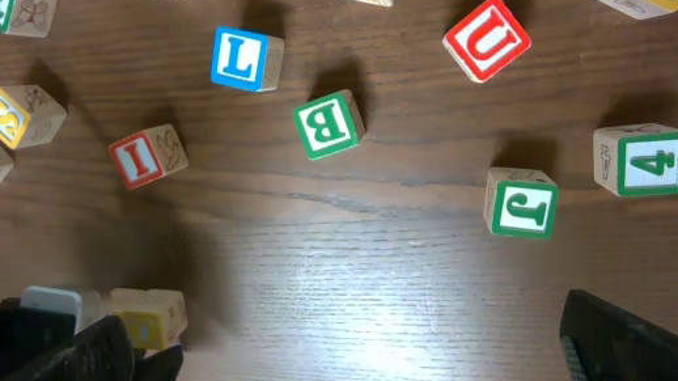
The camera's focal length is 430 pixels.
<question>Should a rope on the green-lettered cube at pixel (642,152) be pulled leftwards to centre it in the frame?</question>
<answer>yes</answer>
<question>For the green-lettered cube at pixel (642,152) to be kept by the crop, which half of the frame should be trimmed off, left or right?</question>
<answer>left</answer>
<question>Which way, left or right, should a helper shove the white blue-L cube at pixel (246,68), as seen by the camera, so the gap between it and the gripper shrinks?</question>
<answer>right</answer>
